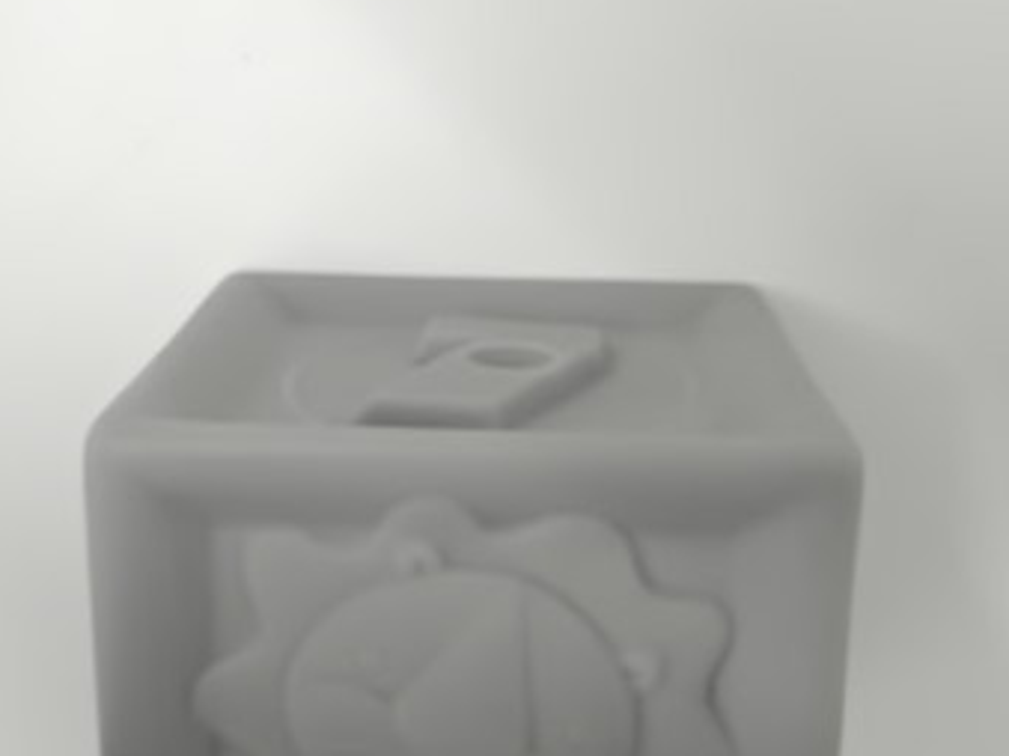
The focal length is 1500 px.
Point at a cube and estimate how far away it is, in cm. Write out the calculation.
Pixel: (471, 567)
Edges: (98, 670), (839, 683)
Size in the image = sqrt((839 - 98)^2 + (683 - 670)^2) = 741 px
True size ≈ 5.4 cm
Depth = focal length * true size / size in the image = 1500 * 5.4 / 741 = 10.9 cm
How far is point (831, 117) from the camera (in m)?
0.15
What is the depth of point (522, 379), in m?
0.12
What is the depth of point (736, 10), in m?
0.15
